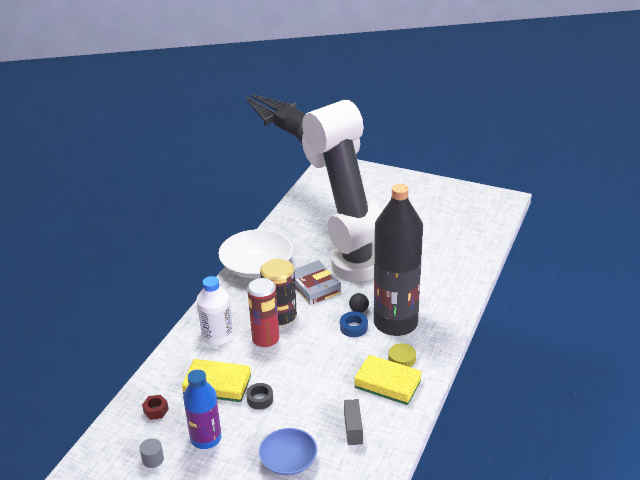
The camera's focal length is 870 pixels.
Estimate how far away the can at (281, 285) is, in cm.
178.1
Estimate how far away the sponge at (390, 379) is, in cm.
156.6
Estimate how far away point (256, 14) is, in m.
4.56
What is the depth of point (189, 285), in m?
2.97
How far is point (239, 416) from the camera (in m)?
1.53
